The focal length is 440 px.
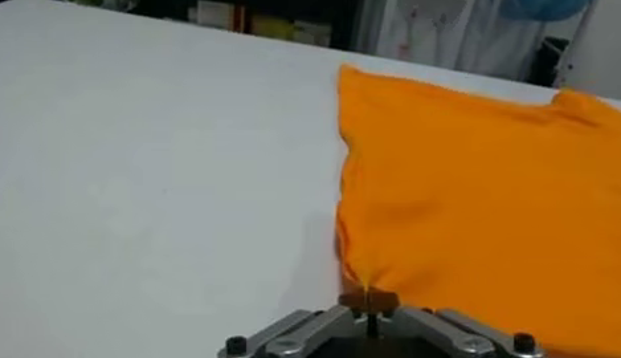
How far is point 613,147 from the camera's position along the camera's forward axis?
505 millimetres

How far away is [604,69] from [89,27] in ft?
6.927

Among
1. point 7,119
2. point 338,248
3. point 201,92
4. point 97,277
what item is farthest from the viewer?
point 201,92

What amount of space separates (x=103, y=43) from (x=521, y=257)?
53.4cm

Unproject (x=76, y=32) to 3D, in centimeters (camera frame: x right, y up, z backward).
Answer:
(-29.5, 18.5, -58.0)

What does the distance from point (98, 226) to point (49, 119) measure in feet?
0.522

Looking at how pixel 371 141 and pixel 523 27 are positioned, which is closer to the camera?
pixel 371 141

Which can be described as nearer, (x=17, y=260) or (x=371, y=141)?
(x=17, y=260)

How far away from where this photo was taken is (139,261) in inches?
10.64

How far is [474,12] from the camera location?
1.802 m

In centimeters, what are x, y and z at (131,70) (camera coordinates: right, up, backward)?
(-19.8, 12.0, -50.5)

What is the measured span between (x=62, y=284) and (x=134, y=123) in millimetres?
194

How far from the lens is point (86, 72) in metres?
0.488

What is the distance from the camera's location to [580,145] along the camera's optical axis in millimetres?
499

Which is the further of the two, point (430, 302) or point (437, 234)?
point (437, 234)

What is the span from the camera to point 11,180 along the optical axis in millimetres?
320

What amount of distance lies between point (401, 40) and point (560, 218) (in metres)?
1.263

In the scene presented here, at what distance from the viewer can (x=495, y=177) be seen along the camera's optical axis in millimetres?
410

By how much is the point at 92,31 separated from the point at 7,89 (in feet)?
0.636

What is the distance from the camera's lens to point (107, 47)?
0.554 meters

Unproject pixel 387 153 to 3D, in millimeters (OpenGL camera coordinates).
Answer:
(75, 25, -419)

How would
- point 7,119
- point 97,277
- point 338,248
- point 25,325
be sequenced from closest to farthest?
point 25,325 < point 97,277 < point 338,248 < point 7,119

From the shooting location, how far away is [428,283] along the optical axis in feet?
0.909
